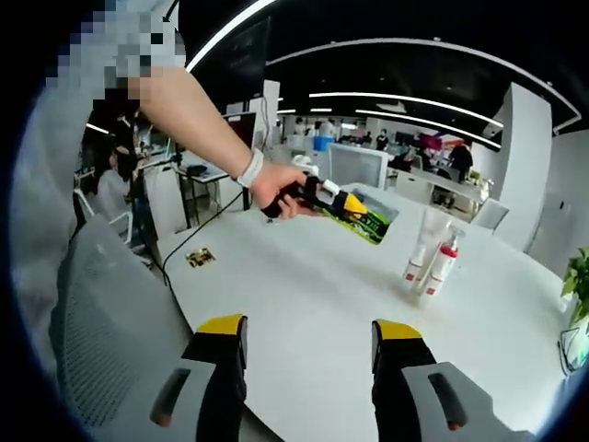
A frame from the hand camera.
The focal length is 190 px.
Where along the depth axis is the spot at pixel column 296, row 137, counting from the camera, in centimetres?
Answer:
327.9 centimetres
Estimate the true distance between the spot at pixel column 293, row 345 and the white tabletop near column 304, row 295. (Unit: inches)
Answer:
4.4 inches
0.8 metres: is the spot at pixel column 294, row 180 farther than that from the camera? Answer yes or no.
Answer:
no
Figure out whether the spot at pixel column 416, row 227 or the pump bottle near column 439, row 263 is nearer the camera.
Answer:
the pump bottle near column 439, row 263
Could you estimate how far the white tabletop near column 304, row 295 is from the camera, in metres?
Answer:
0.354 metres
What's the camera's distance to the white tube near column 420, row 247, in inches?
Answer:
12.8 inches
